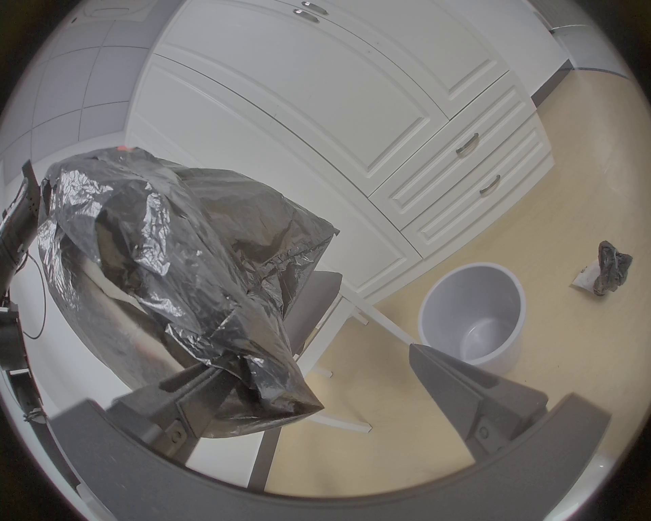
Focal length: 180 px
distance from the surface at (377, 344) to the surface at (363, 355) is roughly nine centimetres
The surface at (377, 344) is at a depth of seventy-one centimetres.
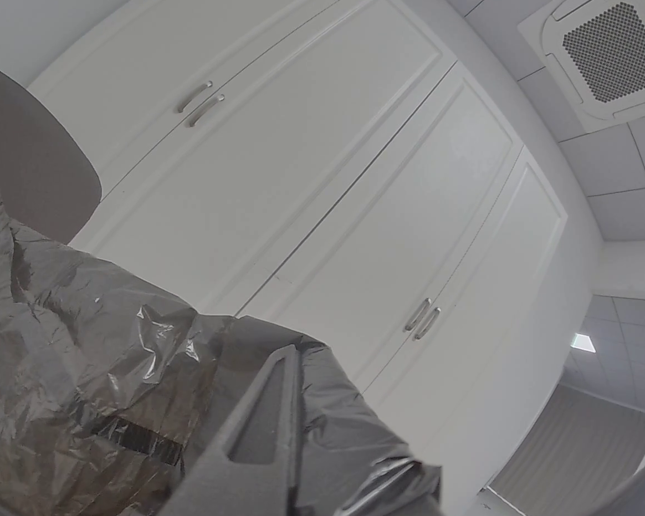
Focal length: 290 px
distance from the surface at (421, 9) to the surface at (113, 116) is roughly one hundred ninety centimetres
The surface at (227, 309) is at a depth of sixty-three centimetres.
